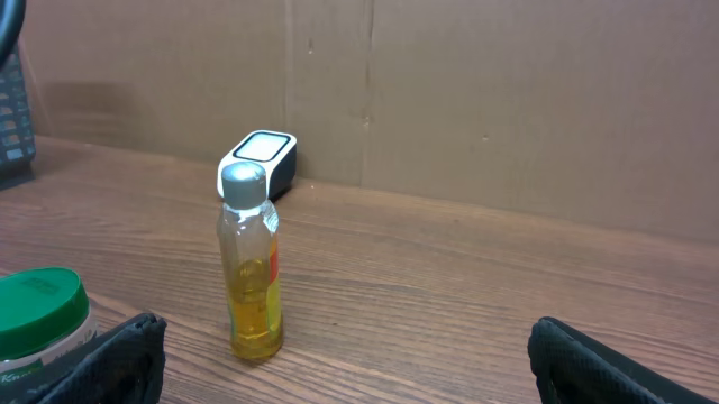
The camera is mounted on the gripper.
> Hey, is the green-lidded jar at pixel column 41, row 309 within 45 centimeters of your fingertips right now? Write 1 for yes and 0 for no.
1
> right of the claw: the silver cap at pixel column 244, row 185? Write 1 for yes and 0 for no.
0
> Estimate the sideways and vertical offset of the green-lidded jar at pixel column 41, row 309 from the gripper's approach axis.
20.4 centimeters left / 9.0 centimeters down
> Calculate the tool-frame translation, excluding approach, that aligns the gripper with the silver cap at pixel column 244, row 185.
7.9 centimeters left / 2.5 centimeters down
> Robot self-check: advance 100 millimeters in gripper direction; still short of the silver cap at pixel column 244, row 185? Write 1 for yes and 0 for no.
1
